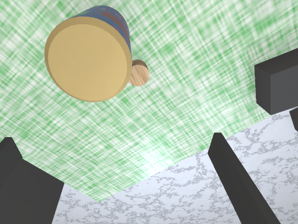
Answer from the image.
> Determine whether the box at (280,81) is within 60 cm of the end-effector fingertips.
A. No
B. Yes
B. Yes
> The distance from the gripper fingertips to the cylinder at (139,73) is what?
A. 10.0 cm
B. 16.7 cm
B. 16.7 cm
